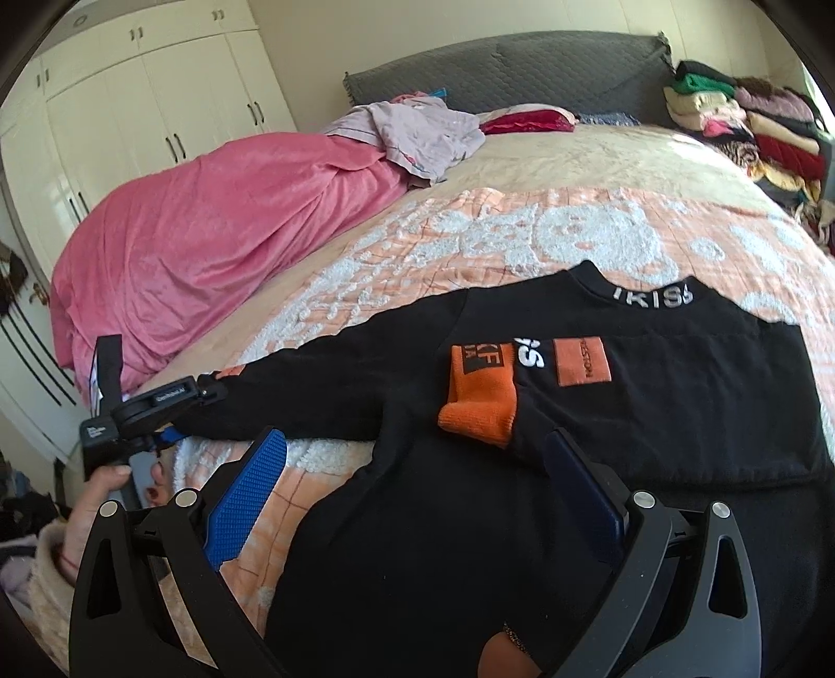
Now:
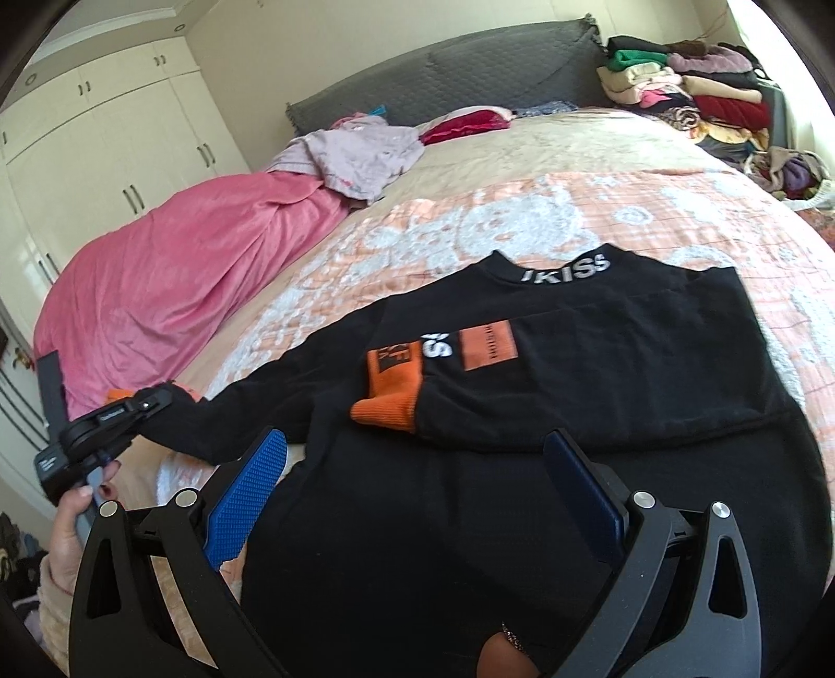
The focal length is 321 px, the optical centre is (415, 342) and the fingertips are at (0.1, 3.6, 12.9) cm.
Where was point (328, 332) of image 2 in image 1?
[397, 315]
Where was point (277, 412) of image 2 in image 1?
[335, 400]
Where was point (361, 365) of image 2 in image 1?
[440, 361]
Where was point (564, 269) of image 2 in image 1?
[653, 294]
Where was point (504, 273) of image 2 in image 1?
[594, 285]
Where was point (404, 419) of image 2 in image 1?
[500, 432]
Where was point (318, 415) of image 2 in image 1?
[390, 414]
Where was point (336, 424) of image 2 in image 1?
[411, 428]
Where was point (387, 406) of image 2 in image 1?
[481, 416]
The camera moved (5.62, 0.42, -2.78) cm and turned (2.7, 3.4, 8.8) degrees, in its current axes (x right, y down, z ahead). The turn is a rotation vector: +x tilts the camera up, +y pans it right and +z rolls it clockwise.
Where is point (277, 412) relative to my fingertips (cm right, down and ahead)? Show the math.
Match in image 1: (335, 400)
Lens distortion: too large to triangulate
Depth: about 27.5 cm
Right of the camera: about -12.9 cm
Down from the camera: about 6.5 cm
Offset = (right, down, depth) - fingertips = (-12.9, 6.5, 27.5) - (0.1, 3.6, 12.9) = (-13.0, 2.9, 14.6) cm
Between the fingers? no
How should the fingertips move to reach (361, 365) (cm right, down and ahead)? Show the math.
Match in image 1: (440, 361)
Lens distortion: small
With the camera's turn undone = (440, 361) rotated by (-2.7, -3.4, -8.8) degrees = (425, 373)
Shift in x = 425 - 361 = 64 px
Pixels from centre = 425 - 415 = 10 px
Depth = (focal length * move right - pixels from centre * move ahead) / shift = (321 * 5.62 - 10 * (-2.78)) / 64 = (1804.02 - (-27.8)) / 64 = 1831.82 / 64 = 28.6 cm
Right of the camera = (x - centre x) * depth / focal length = (361 - 415) * 28.6 / 321 = -4.8 cm
Down from the camera = (y - centre y) * depth / focal length = (365 - 342) * 28.6 / 321 = 2.0 cm
Offset = (right, down, depth) - fingertips = (-4.8, 2.0, 28.6) - (0.1, 3.6, 12.9) = (-4.9, -1.6, 15.7) cm
Between the fingers? no
